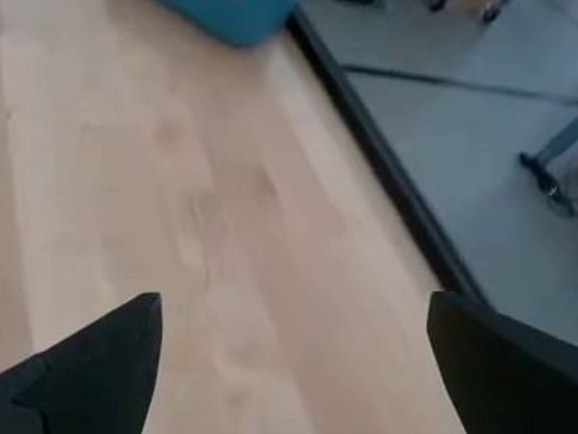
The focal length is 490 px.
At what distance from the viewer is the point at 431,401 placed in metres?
0.32

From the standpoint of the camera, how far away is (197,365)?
0.27 meters

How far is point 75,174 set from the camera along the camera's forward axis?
1.018 feet

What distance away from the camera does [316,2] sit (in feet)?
9.07

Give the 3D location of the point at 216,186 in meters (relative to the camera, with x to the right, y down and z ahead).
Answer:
(-0.054, -0.022, 0.358)

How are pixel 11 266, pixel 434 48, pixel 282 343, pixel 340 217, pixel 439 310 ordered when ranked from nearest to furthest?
pixel 439 310, pixel 11 266, pixel 282 343, pixel 340 217, pixel 434 48

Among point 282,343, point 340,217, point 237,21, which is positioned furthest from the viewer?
point 237,21

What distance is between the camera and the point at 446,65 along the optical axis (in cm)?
298.0

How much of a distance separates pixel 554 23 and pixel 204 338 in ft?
17.01

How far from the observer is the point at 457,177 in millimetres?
2241

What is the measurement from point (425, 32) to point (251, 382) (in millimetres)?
3277

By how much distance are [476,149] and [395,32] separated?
0.95m

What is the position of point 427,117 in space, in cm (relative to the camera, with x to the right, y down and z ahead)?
(67.4, -48.7, 246.9)

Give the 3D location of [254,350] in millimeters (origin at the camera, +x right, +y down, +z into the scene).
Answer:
(-21, 80, 289)

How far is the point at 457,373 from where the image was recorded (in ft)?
0.31

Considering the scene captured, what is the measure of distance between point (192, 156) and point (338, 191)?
12.7 centimetres

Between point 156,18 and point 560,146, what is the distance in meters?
2.62

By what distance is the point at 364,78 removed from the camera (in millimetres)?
2441

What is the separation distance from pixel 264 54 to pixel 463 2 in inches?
139.03

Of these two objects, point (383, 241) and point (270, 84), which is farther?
point (270, 84)

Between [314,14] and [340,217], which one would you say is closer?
[340,217]

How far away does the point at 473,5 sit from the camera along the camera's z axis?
11.802 feet

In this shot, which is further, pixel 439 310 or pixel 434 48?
pixel 434 48
